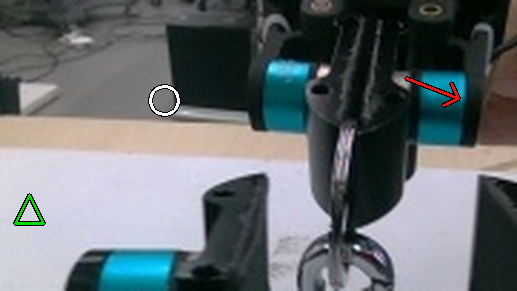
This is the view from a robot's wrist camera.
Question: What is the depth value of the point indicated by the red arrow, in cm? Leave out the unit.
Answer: 12.6

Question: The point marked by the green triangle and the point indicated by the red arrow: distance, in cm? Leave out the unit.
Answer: 43.3

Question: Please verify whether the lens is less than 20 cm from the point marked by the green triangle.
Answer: no

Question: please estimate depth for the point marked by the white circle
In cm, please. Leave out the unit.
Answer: 249.5

